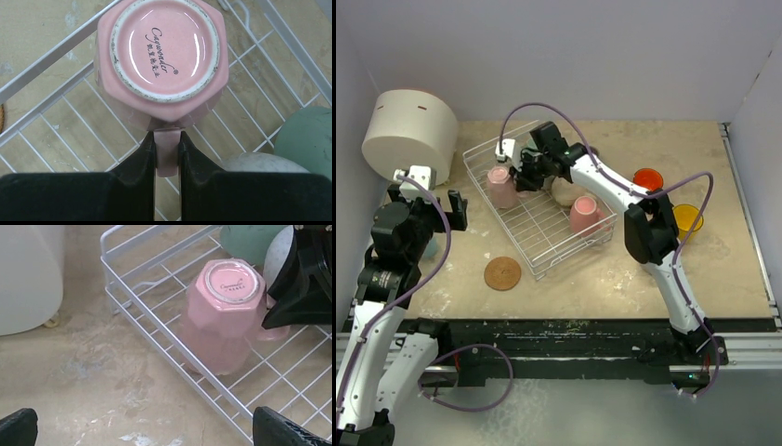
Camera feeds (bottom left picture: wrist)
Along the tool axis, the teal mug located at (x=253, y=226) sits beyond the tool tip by 0.333 m.
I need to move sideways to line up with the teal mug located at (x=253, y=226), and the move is 0.120 m to the right.
